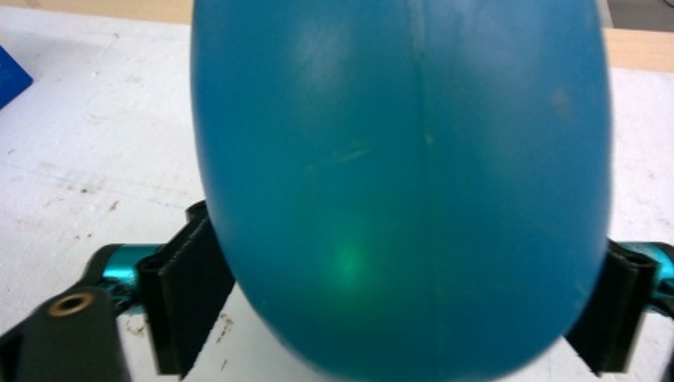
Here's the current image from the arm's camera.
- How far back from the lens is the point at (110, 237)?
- 21.9 cm
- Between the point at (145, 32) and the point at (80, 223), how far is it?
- 23.7 cm
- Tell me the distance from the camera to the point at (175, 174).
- 24.5 cm
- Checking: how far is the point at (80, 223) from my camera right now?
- 22.8 cm
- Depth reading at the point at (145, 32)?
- 36.6 cm
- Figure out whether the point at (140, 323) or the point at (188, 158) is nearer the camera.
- the point at (140, 323)
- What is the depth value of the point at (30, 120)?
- 29.7 cm
